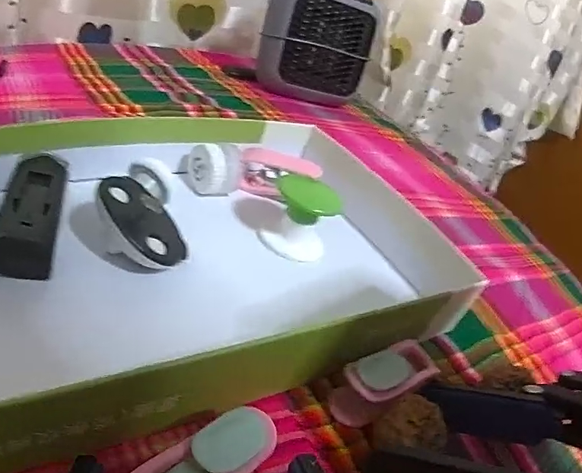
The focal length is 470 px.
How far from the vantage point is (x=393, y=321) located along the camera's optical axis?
17.0 cm

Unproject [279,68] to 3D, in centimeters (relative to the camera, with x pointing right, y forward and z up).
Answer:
(-0.5, 44.4, 16.7)

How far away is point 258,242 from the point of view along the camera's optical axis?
22.9 centimetres

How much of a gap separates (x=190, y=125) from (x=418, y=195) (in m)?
0.204

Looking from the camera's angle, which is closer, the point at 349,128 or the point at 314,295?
the point at 314,295

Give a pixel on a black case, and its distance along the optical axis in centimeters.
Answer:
(24, 217), 15.5 centimeters

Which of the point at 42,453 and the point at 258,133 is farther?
the point at 258,133

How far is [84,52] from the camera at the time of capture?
429mm

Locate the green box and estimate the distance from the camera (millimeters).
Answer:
[73,426], 101 millimeters

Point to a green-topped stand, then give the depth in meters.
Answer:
(297, 210), 0.218 meters

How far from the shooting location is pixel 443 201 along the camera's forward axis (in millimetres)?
386

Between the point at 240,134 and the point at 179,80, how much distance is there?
193mm

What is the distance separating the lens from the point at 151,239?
179 mm

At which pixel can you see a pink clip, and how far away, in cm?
(195, 470), 10.4 cm

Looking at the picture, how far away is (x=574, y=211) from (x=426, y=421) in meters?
1.021

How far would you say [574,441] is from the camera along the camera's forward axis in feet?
0.482

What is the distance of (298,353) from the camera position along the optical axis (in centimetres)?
14.4

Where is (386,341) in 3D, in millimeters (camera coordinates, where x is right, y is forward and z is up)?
(39, 182, -40)

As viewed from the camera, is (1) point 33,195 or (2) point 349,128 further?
(2) point 349,128

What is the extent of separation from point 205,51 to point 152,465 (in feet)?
1.867

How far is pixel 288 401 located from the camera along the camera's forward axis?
15.6cm
